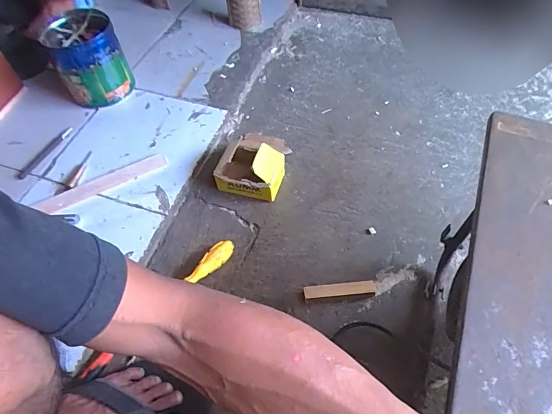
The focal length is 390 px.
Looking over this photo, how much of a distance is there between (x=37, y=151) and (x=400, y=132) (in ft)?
2.54

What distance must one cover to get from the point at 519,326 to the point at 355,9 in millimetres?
1000

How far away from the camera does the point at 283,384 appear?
0.866 ft

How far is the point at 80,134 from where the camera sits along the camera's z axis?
33.05 inches

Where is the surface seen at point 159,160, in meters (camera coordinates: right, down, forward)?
(-0.233, -0.094, 0.786)

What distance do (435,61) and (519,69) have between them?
0.18 metres

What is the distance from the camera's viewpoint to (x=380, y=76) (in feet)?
3.10

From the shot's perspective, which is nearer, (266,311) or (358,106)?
(266,311)

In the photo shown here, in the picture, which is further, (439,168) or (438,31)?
(438,31)

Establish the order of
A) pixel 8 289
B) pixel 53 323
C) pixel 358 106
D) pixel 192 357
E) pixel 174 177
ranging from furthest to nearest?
pixel 358 106 > pixel 174 177 > pixel 192 357 > pixel 53 323 > pixel 8 289

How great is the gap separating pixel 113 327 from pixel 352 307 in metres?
0.44

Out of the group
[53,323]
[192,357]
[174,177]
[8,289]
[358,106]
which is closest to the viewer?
[8,289]

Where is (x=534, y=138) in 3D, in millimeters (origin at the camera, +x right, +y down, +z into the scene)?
(330, -87, 496)

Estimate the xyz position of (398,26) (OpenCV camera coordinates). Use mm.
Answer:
(328, -481, 1040)

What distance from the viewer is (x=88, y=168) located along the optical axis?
2.592ft

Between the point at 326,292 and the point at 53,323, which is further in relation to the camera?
the point at 326,292

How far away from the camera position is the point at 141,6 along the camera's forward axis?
101.0cm

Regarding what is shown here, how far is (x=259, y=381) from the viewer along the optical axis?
0.872 ft

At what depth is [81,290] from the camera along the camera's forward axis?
22.7cm

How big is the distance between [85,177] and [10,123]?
25.8 cm

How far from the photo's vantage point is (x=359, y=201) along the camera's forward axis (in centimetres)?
73.3

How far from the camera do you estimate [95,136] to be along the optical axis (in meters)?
0.83

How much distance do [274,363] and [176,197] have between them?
531 mm
